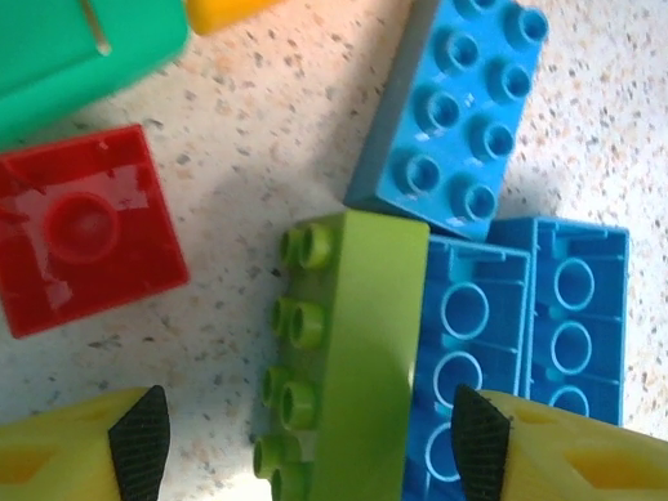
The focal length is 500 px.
Out of the surface at (x=365, y=72) and the surface at (x=531, y=151), closest to the camera is the surface at (x=365, y=72).
The surface at (x=412, y=205) lies at a distance from the surface at (x=365, y=72) of about 0.042 m.
The image puts the surface at (x=577, y=66) at a depth of 0.162 m.
Measured in 3D, the distance from the surface at (x=232, y=474) to the surface at (x=531, y=151) is 0.124 m.
The straight-line distance between the surface at (x=577, y=66) and the surface at (x=529, y=244) is 0.074 m.
Relative to the camera, the surface at (x=609, y=10) is deeper than the surface at (x=412, y=205) by 0.050 m.
In this image, the depth of the surface at (x=529, y=244) is roughly 0.127 m.
In camera coordinates, the surface at (x=232, y=474) has a depth of 0.120 m.
